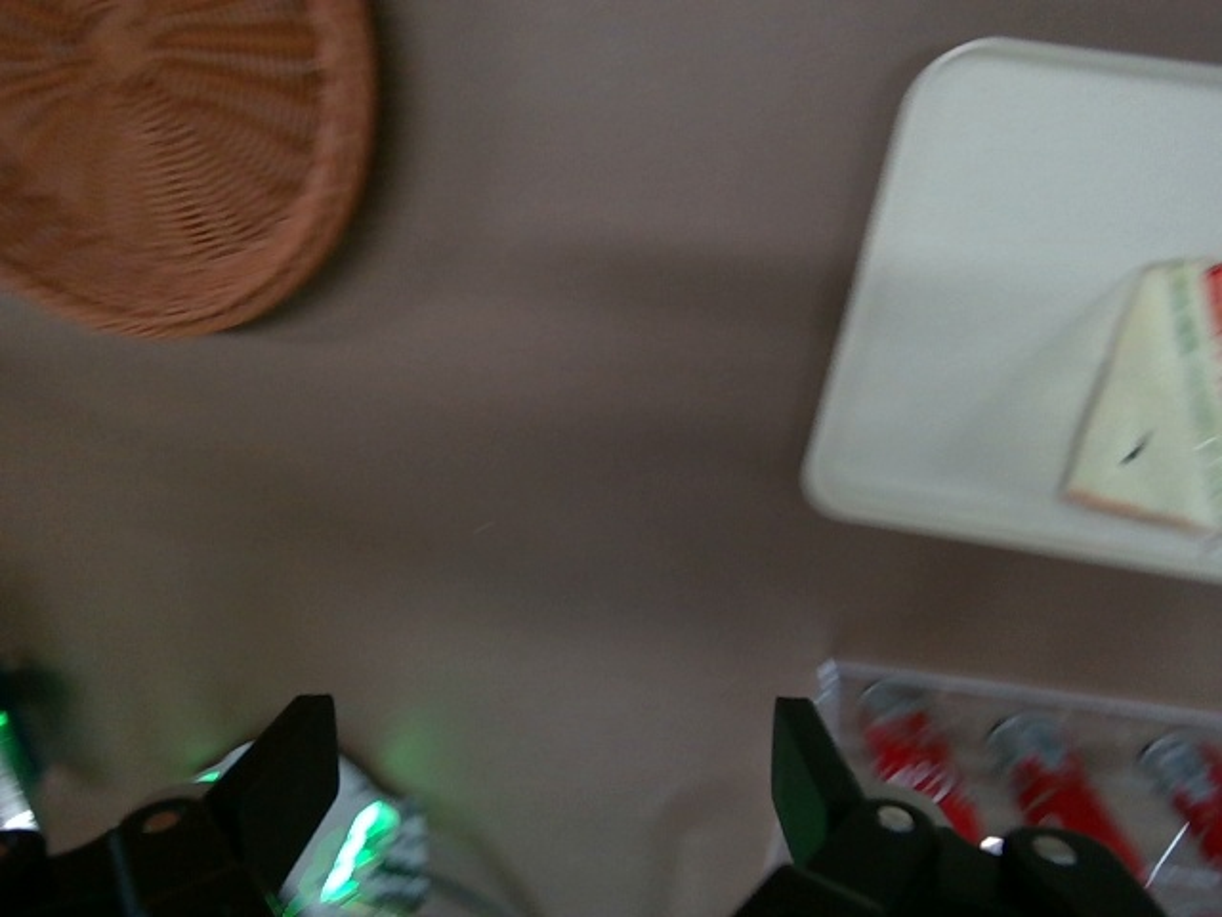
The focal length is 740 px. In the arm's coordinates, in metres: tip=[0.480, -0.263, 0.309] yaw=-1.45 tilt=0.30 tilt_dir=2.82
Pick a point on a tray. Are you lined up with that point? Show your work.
Tray: at (953, 287)
Going straight down, the gripper lands at: (658, 338)
Error right in the picture ≈ 0.162 m
Error up in the picture ≈ 0.033 m
Picture right, in the arm's axes = (cos(yaw), sin(yaw)) = (cos(-1.45), sin(-1.45)) = (0.121, -0.993)
Picture up, in the arm's axes = (-sin(yaw), cos(yaw)) = (0.993, 0.121)
Move = error right × picture right + error up × picture up = 0.162 × (0.121, -0.993) + 0.033 × (0.993, 0.121) = (0.052, -0.157) m
Goal = tip + move = (0.480, -0.263) + (0.052, -0.157) = (0.532, -0.420) m
Length of the move = √(0.052² + (-0.157)²) = 0.165 m
Lined up (within 0.02 m)? 0.165 ≥ 0.02, so no
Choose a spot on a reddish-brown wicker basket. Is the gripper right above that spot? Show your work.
Reddish-brown wicker basket: at (172, 153)
Going straight down, the gripper lands at: (658, 338)
Error right in the picture ≈ -0.271 m
Error up in the picture ≈ 0.105 m
Picture right, in the arm's axes = (cos(yaw), sin(yaw)) = (cos(-1.45), sin(-1.45)) = (0.121, -0.993)
Picture up, in the arm's axes = (-sin(yaw), cos(yaw)) = (0.993, 0.121)
Move = error right × picture right + error up × picture up = -0.271 × (0.121, -0.993) + 0.105 × (0.993, 0.121) = (0.071, 0.282) m
Goal = tip + move = (0.480, -0.263) + (0.071, 0.282) = (0.551, 0.019) m
Length of the move = √(0.071² + 0.282²) = 0.291 m
Lined up (within 0.02 m)? 0.291 ≥ 0.02, so no
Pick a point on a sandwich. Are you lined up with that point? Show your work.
Sandwich: at (1158, 405)
Going straight down, the gripper lands at: (658, 338)
Error right in the picture ≈ 0.285 m
Error up in the picture ≈ -0.032 m
Picture right, in the arm's axes = (cos(yaw), sin(yaw)) = (cos(-1.45), sin(-1.45)) = (0.121, -0.993)
Picture up, in the arm's axes = (-sin(yaw), cos(yaw)) = (0.993, 0.121)
Move = error right × picture right + error up × picture up = 0.285 × (0.121, -0.993) + (-0.032) × (0.993, 0.121) = (0.003, -0.287) m
Goal = tip + move = (0.480, -0.263) + (0.003, -0.287) = (0.483, -0.550) m
Length of the move = √(0.003² + (-0.287)²) = 0.287 m
Lined up (within 0.02 m)? 0.287 ≥ 0.02, so no
